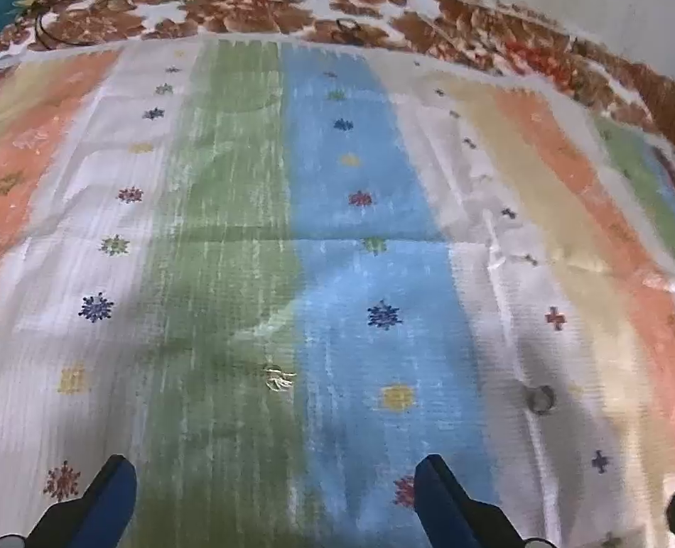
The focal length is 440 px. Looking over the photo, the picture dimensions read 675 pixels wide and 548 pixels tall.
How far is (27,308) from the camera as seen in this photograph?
0.230 metres

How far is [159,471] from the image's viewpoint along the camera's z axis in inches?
7.31

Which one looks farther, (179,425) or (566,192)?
(566,192)

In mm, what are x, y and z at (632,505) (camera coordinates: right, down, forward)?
(213, 143, 220)

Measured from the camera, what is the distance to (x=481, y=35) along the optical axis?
0.696 m

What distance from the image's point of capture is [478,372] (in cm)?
26.7

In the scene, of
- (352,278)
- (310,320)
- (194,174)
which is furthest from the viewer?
(194,174)

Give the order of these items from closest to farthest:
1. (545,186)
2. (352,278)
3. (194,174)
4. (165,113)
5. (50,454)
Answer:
(50,454), (352,278), (194,174), (165,113), (545,186)

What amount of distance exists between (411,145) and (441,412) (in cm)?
27.8

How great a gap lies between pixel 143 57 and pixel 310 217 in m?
0.363

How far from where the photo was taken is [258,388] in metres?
0.233

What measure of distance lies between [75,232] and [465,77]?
57.2 cm

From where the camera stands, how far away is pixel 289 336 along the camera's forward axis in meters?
0.260

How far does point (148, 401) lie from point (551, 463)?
0.246 metres

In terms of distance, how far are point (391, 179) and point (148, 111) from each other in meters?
0.247

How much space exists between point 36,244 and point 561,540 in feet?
1.338

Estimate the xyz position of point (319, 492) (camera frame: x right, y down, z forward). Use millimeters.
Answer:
(-7, 109, 201)

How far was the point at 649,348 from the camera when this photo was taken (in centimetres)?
32.1

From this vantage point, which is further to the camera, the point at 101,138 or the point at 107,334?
the point at 101,138

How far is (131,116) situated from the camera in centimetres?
38.3

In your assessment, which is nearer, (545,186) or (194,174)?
(194,174)

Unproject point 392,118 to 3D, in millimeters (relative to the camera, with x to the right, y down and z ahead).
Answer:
(63, -170, 454)

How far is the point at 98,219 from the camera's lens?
0.293 metres
